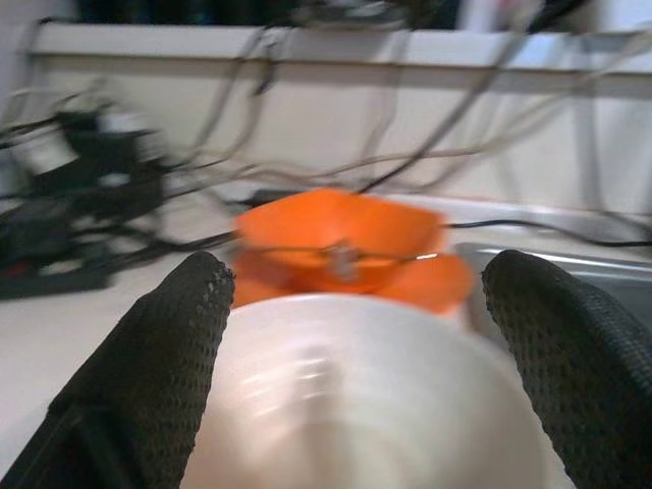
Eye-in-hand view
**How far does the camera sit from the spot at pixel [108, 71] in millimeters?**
601

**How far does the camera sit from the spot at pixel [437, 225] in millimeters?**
395

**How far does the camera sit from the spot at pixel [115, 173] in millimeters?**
530

